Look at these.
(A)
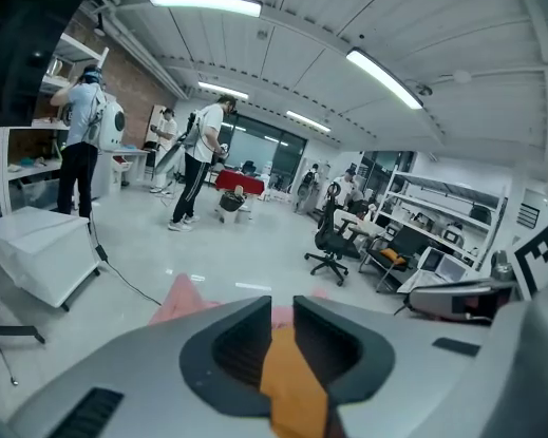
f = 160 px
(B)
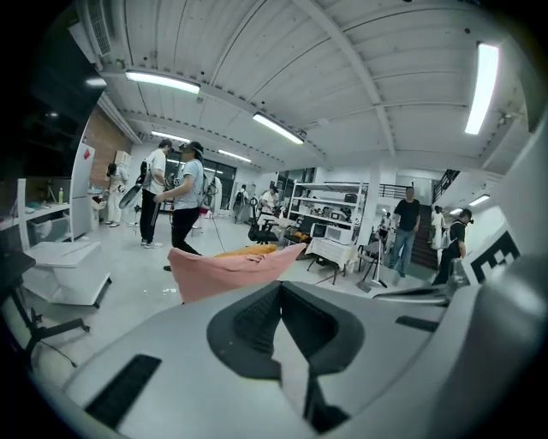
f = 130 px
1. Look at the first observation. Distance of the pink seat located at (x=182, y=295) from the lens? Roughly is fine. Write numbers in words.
Forty centimetres.
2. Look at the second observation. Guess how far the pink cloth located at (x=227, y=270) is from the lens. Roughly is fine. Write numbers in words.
Thirty-six centimetres.
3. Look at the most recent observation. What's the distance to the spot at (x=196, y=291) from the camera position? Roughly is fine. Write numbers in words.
Forty centimetres.
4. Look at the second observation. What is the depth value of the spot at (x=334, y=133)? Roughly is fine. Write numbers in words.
Two hundred thirty-eight centimetres.
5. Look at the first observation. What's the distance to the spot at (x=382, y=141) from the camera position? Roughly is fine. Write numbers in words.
Three hundred forty-three centimetres.
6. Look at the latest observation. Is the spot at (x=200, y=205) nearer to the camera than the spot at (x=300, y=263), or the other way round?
The spot at (x=200, y=205).
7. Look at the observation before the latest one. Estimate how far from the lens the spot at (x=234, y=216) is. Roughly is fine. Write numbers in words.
Two hundred fifty-six centimetres.
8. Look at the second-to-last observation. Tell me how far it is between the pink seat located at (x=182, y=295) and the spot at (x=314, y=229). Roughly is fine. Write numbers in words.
Three hundred fifty-seven centimetres.
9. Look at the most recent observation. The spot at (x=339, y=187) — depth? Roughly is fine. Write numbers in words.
Two hundred ninety-three centimetres.
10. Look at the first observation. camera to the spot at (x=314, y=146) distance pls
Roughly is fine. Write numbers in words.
Four hundred eighty centimetres.
